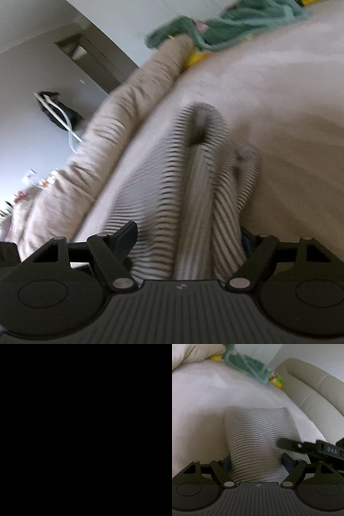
Give the depth of the dark bag at pixel (54,108) relative to the camera. [mm] It's 2226 mm away.
Need depth of the rolled beige duvet at pixel (115,127) from the camera. [mm] 614 mm.
I want to know how far pixel (87,57) is from the camera. [mm] Depth: 3187 mm.
